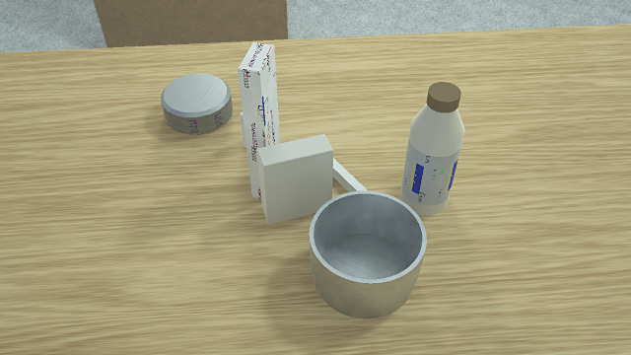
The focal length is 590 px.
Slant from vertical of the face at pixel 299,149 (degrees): 90
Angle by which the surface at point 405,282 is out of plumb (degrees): 1
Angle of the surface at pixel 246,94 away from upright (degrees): 0
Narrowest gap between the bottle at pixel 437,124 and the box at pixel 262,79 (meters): 0.135
